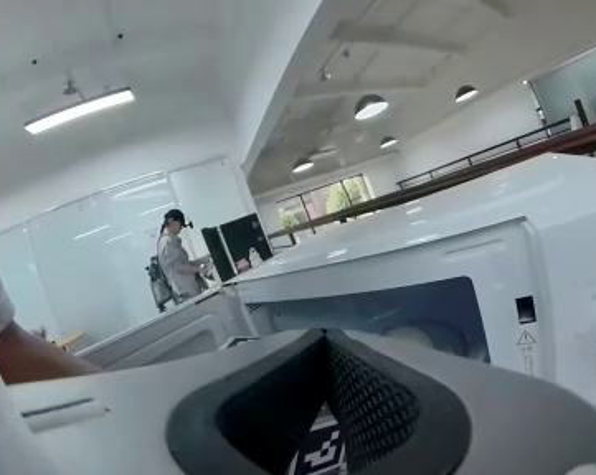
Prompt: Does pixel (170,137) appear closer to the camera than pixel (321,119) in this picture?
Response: yep

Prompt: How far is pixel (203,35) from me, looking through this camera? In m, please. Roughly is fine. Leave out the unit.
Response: 2.6

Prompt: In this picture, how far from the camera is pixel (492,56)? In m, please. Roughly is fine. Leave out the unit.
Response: 3.3

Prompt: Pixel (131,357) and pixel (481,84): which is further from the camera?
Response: pixel (481,84)

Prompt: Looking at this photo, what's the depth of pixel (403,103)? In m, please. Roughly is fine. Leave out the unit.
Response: 4.9

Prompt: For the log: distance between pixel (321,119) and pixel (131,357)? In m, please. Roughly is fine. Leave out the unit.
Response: 5.2

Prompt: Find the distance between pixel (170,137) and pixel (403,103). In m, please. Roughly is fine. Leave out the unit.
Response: 4.8

